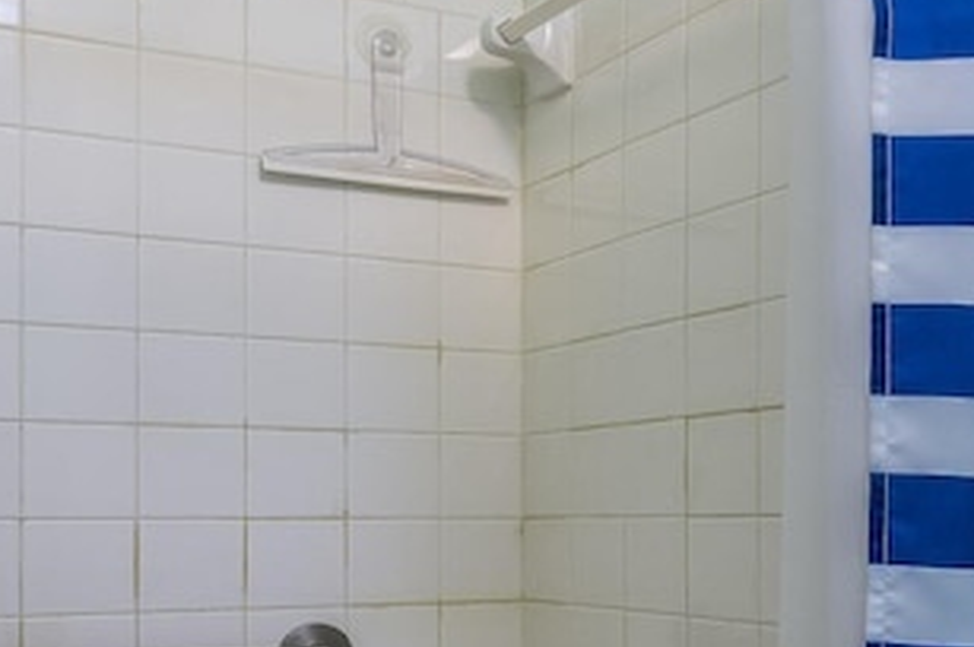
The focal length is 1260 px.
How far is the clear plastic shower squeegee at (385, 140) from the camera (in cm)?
152.5
